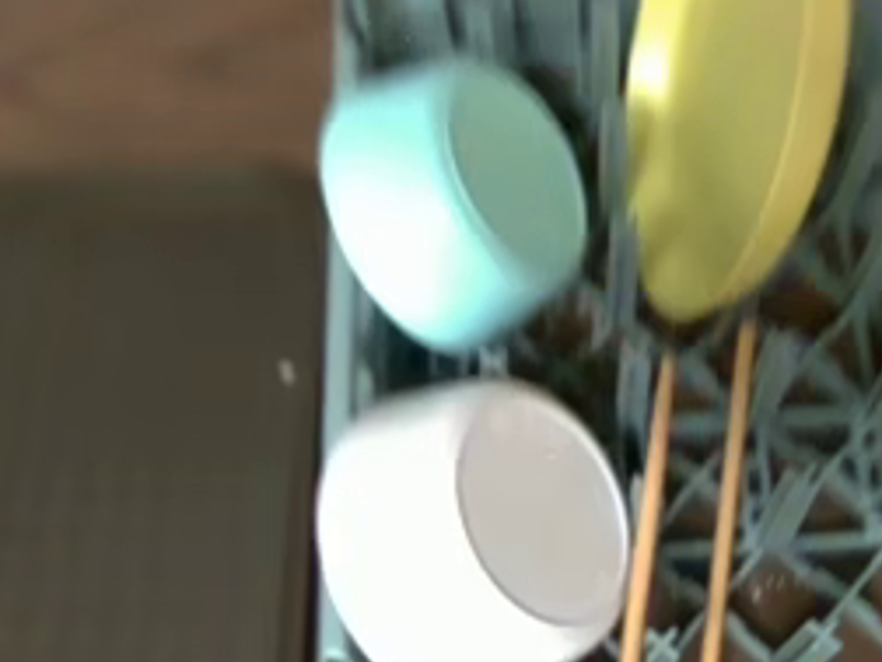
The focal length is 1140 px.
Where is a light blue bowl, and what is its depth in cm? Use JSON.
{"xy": [446, 159], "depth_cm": 40.8}
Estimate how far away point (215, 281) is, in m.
0.533
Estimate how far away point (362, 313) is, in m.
0.426
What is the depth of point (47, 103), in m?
0.581
